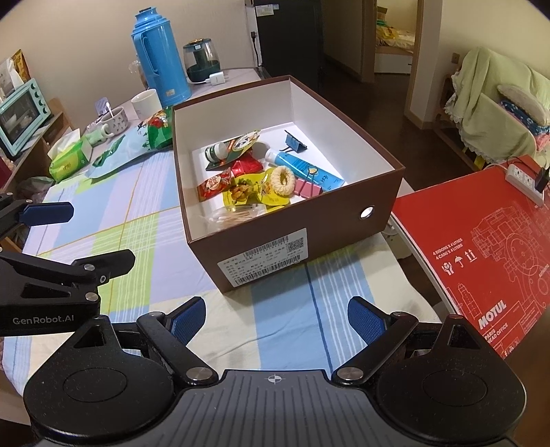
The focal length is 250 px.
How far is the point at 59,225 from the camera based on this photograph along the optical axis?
1.461ft

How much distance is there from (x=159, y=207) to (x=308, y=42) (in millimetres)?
990

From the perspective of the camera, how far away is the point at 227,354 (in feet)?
0.90

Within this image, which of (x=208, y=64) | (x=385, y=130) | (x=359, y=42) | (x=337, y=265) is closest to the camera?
(x=337, y=265)

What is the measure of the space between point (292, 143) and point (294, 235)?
0.26m

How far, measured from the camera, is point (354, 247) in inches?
13.36

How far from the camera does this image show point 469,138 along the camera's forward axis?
1305mm

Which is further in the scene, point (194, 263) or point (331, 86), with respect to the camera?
point (331, 86)

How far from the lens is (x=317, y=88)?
3.552ft

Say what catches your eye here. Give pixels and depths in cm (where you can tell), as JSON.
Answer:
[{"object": "open brown cardboard box", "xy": [309, 226], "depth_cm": 27.1}, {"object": "green tissue pack", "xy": [69, 160], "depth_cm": 53.8}, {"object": "blue thermos", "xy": [158, 58], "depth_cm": 55.9}, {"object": "pastel plaid cloth", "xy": [144, 219], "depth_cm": 41.2}, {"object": "cotton swab packet", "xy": [234, 216]}]

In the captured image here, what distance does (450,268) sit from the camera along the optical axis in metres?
0.39

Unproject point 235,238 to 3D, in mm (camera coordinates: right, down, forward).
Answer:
(-36, 1, 243)

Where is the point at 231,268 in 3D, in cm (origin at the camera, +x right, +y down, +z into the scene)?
(-4.6, 3.3, 27.7)

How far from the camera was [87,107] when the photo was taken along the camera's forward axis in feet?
3.55

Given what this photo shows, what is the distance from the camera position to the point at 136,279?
1.125ft

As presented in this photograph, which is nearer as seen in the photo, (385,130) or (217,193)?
(217,193)

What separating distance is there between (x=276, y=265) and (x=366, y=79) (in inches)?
114.47

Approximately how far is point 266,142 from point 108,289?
0.40 meters
